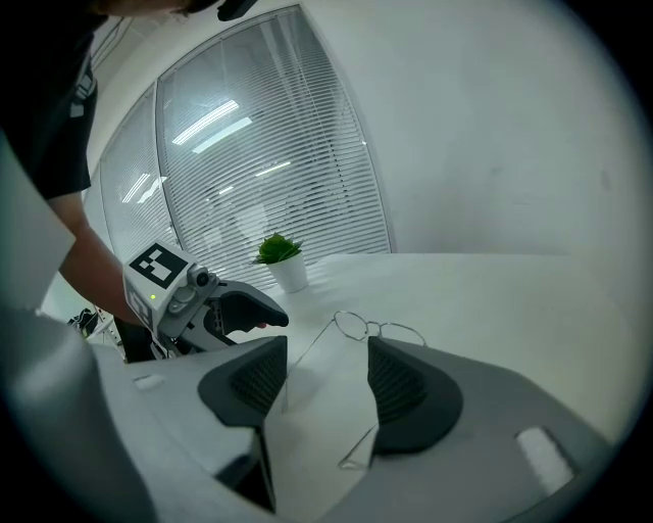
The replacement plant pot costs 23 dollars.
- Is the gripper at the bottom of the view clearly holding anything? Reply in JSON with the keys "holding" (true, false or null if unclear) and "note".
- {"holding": null, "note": "The jaws are open and a thin wire-like temple of the glasses is by the right jaw, but it is unclear whether they touch."}
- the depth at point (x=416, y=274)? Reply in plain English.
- From where the picture was taken, point (x=416, y=274) is about 32.3 cm away.
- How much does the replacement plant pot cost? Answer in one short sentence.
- The replacement plant pot costs 23 dollars.
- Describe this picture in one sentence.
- A gripper's two dark jaws reach over a white table with a pair of thin-framed glasses and a small potted plant, while a person on the left holds another gripper device.
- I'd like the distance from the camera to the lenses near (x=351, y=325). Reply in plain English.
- The lenses near (x=351, y=325) has a depth from the camera of 24.4 cm.
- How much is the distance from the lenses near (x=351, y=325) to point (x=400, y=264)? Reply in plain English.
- distance from the lenses near (x=351, y=325) to point (x=400, y=264) is roughly 24.0 cm
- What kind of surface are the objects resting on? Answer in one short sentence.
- They are resting on a smooth white table.
